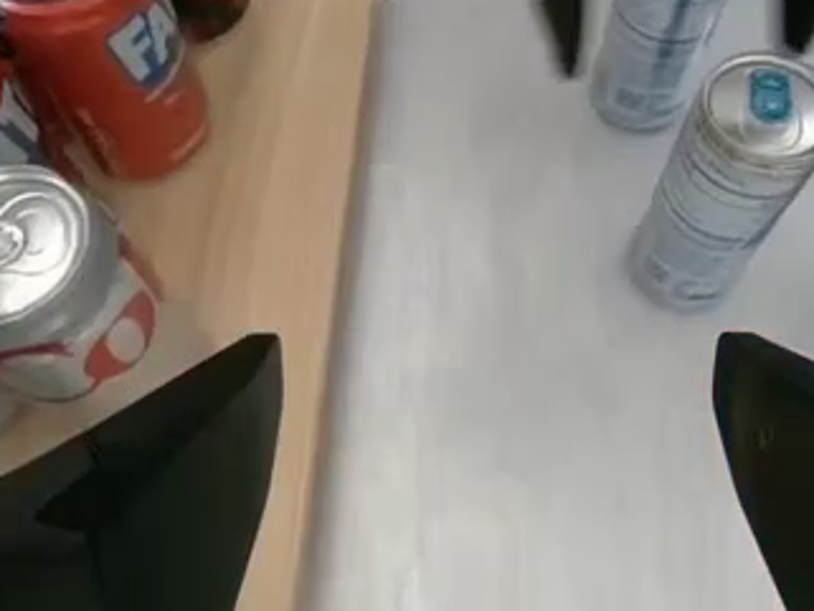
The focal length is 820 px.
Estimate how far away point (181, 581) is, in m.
0.075
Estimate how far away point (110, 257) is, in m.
0.249
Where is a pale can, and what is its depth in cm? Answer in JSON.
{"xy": [34, 287], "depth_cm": 23.4}
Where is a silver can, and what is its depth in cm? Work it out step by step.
Pixel: (759, 128)
Edges: (676, 143), (779, 217)
Apparent span = sqrt((779 - 676)^2 + (217 - 143)^2) = 127 px
Real span: about 4.9 cm
Distance from the camera = focal length * real span / apparent span = 820 * 4.9 / 127 = 31.6 cm
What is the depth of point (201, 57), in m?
0.428
